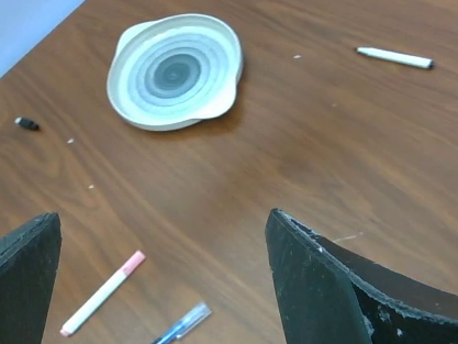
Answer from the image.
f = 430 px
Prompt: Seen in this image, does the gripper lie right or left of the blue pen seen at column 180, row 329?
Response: left

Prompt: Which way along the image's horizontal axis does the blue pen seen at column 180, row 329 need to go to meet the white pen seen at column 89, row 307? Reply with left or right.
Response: left

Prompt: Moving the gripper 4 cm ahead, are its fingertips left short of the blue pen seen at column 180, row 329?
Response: yes

